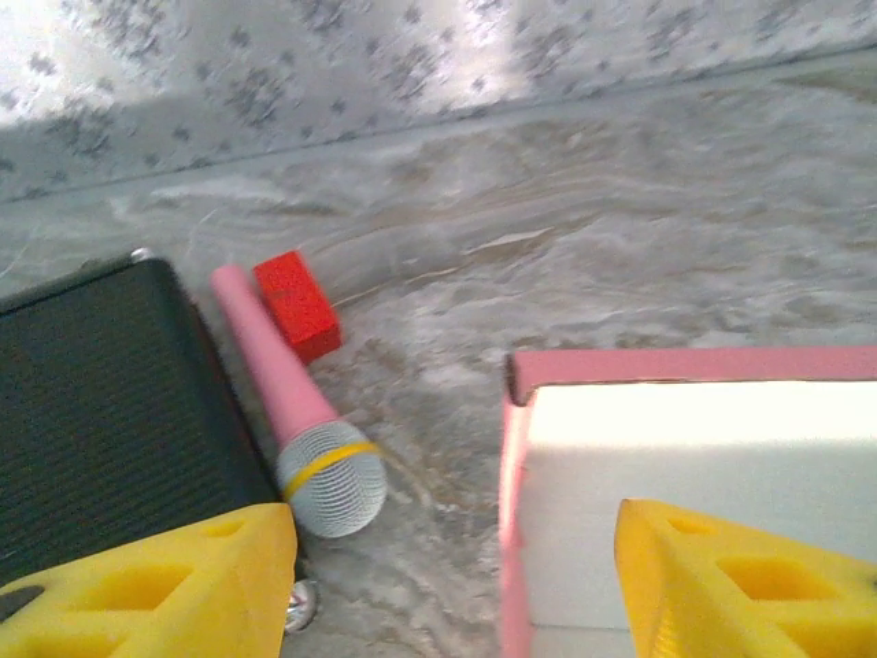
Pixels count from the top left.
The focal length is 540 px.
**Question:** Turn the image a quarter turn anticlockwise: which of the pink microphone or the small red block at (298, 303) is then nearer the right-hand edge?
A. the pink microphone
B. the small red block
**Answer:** A

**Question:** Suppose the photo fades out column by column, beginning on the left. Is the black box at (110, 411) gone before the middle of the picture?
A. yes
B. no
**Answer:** A

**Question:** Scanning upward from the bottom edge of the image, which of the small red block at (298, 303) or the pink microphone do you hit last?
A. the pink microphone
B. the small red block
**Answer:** B

